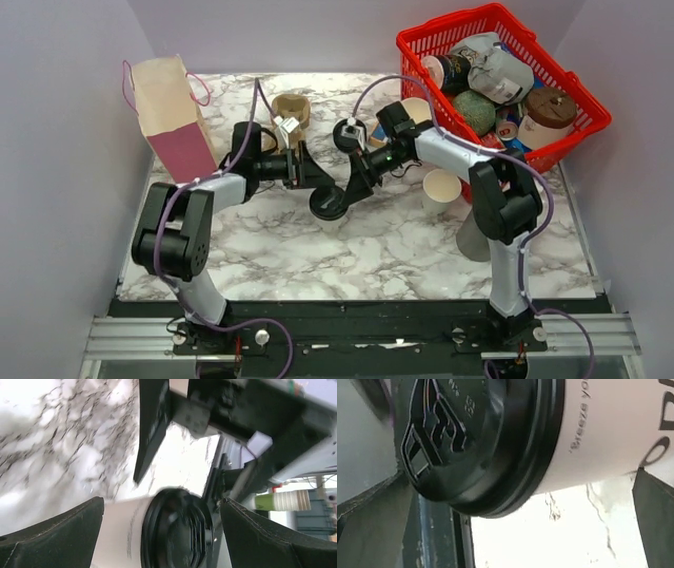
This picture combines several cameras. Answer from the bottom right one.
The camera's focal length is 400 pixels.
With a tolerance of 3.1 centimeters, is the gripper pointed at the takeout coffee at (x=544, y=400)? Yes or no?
No.
